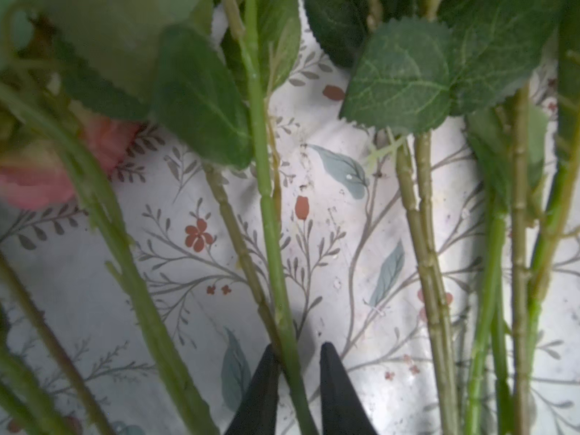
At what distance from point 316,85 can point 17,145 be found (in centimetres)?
11.4

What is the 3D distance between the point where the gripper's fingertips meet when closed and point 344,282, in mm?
35

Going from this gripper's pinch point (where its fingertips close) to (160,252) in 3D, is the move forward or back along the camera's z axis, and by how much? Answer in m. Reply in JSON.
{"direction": "forward", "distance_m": 0.017}

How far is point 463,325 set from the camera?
102 mm

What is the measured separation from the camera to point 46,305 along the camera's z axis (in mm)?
114

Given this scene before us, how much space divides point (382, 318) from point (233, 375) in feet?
0.226

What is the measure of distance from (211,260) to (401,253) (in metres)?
0.083

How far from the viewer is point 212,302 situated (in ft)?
0.358

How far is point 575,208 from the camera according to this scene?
0.330 ft

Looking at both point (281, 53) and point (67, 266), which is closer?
point (281, 53)

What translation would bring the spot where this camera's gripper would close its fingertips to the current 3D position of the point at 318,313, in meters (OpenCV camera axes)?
(0.010, -0.012, 0.012)

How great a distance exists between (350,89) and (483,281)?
0.091m

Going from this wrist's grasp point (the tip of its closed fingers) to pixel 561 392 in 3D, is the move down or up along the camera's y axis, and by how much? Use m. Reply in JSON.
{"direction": "down", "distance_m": 0.017}

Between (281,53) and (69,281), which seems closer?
(281,53)

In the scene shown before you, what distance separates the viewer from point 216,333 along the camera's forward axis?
108mm

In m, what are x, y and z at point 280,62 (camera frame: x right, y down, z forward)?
(-0.003, -0.054, 0.092)

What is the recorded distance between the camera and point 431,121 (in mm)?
79

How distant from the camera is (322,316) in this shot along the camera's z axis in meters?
0.106

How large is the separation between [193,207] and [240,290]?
41 millimetres

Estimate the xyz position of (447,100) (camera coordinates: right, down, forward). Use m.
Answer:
(0.052, -0.036, 0.078)

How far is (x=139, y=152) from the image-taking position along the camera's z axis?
114 mm

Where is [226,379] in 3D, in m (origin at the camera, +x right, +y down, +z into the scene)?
(-0.027, 0.066, 0.107)

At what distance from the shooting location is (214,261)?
0.110 m

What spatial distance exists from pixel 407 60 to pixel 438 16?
0.030 meters
